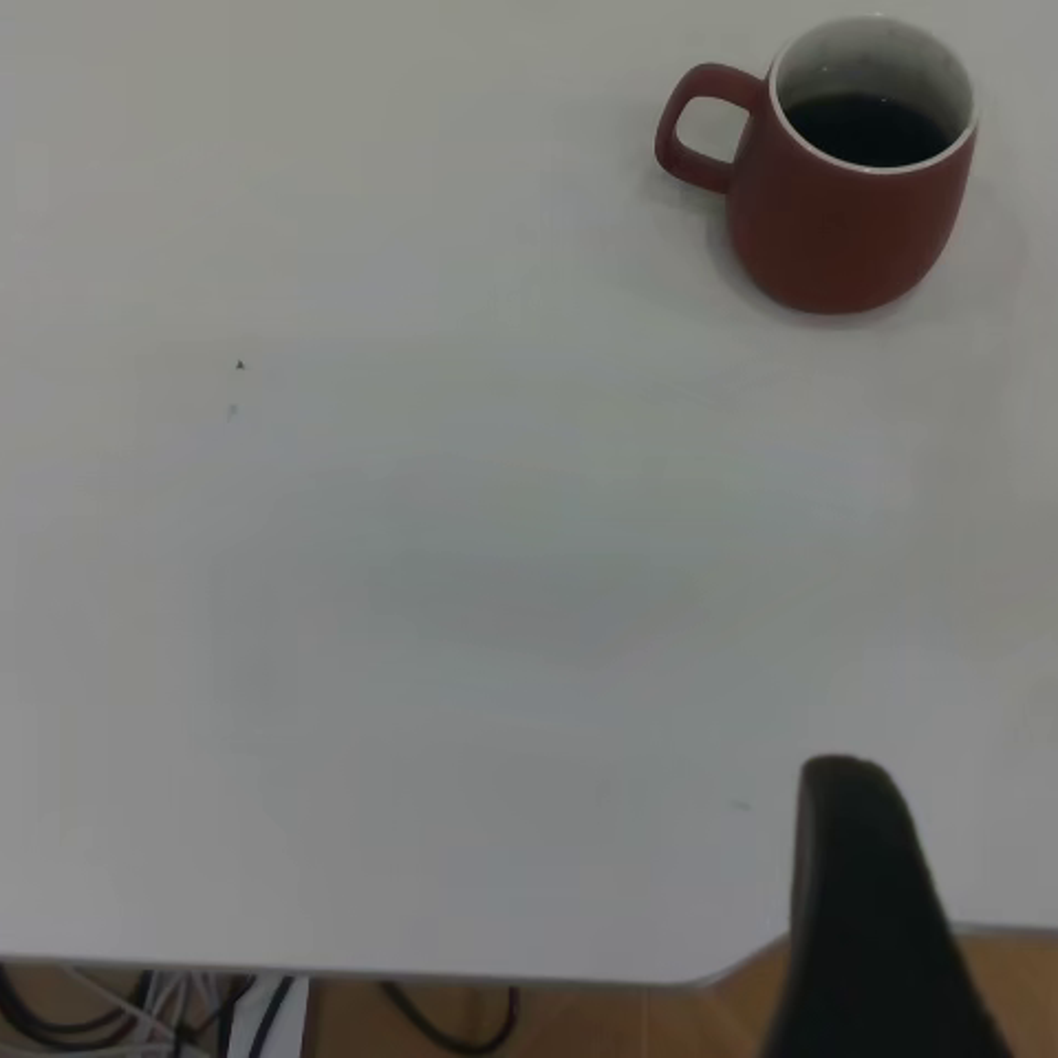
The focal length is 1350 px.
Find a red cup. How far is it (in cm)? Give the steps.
Location: (845, 210)
Edge pixels: (789, 47), (874, 306)
Size in pixels = sqrt((874 - 789)^2 + (306 - 47)^2) = 273 px
Real size ≈ 10.6 cm
Depth = focal length * real size / size in pixels = 1350 * 10.6 / 273 = 52.4 cm
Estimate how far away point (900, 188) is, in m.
0.485
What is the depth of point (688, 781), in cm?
48.1
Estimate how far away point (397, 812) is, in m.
0.473
